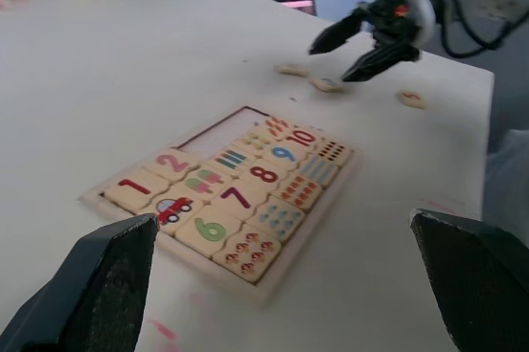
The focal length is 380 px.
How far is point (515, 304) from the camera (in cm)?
6.4
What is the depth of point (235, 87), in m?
0.407
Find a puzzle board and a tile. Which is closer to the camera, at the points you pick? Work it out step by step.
Puzzle board: pixel (238, 192), depth ≈ 25.5 cm
Tile: pixel (248, 253), depth ≈ 21.3 cm
Comparison: 21.3 < 25.5
Closer: tile
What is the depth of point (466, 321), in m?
0.078
